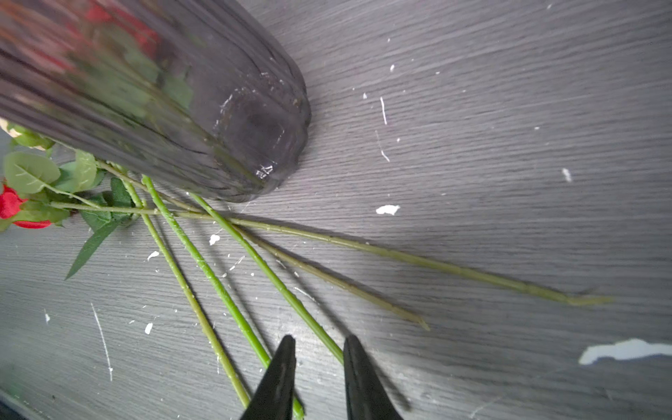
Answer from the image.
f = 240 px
**Question:** what is distance of the spot at column 289, row 77 to the camera
Roughly is fine.
**Answer:** 0.13 meters

**Question:** Depth of the spot at column 419, row 50 from the viewer? Roughly is fine.
**Answer:** 0.14 meters

**Question:** Let me know the depth of the spot at column 342, row 48. Roughly is fine.
**Answer:** 0.16 meters

